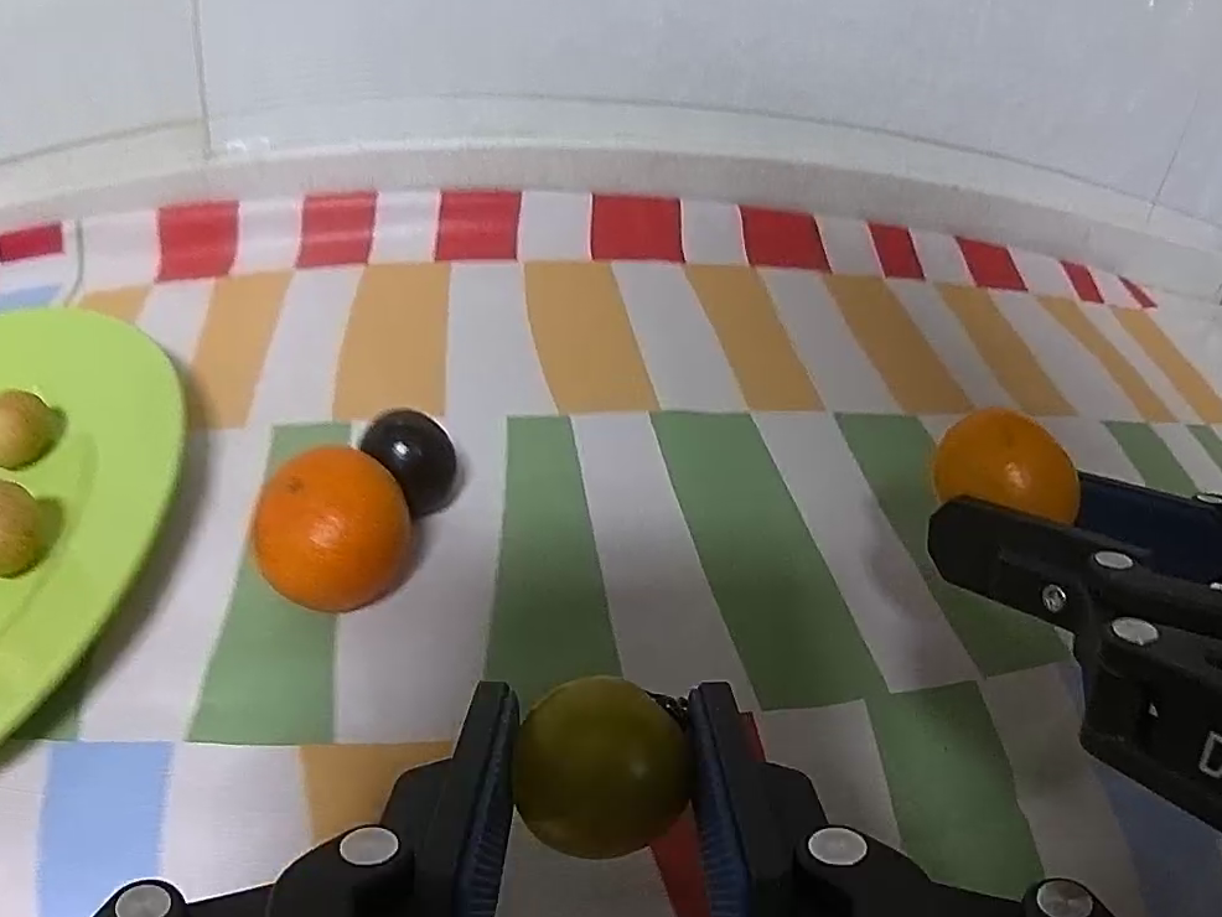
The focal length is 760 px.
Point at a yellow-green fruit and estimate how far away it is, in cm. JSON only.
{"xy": [602, 765], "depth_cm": 10.2}
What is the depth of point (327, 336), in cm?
27.3
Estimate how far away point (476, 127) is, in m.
0.321
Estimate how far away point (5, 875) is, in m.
0.122
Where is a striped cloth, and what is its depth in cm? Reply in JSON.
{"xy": [559, 362], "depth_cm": 27.3}
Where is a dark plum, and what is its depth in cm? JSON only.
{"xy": [412, 459], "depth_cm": 20.2}
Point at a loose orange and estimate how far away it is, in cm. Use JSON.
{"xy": [331, 526], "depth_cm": 17.2}
